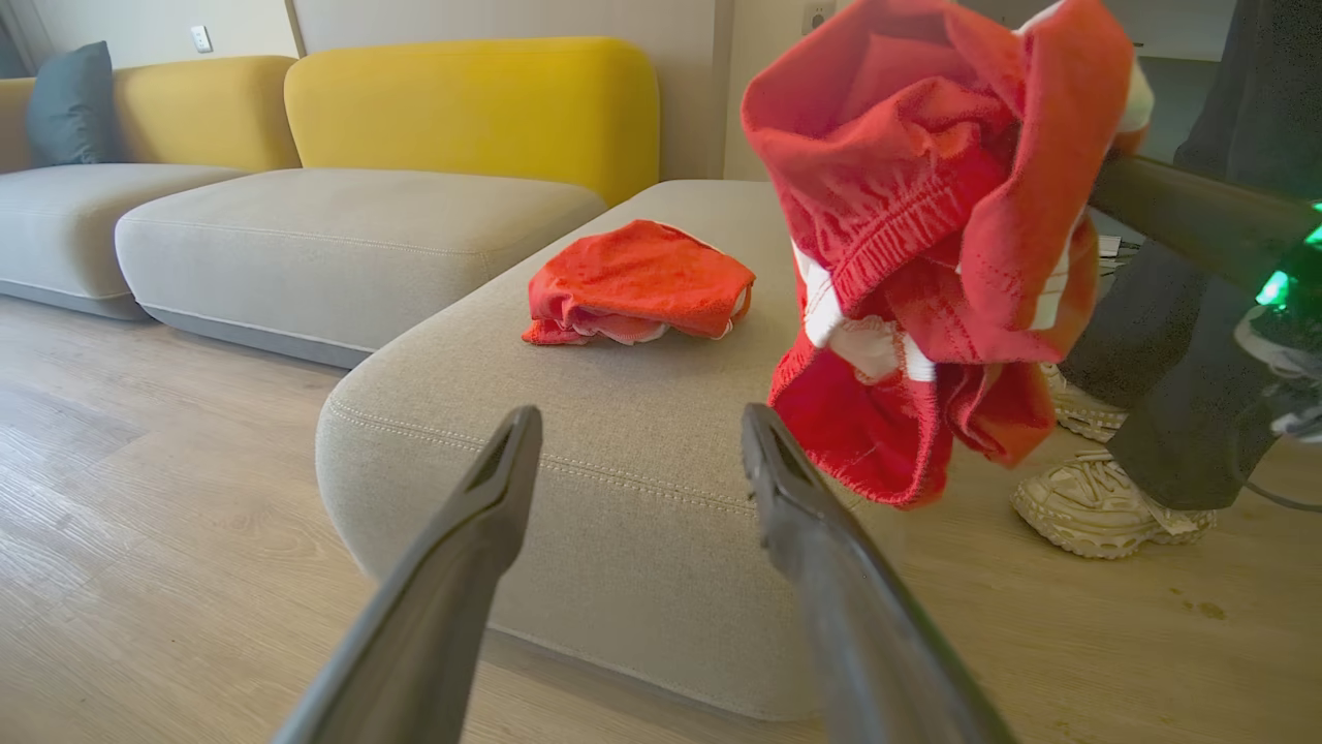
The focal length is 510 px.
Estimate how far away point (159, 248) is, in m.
1.10
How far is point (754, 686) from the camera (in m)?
0.43
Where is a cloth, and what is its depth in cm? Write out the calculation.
Pixel: (640, 280)
Opposite edges: (530, 282), (753, 282)
Apparent span = 753 − 530 = 223 px
Actual span ≈ 20.2 cm
Distance = focal length × actual span / apparent span = 510 × 20.2 / 223 = 46.2 cm
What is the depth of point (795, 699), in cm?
42.8
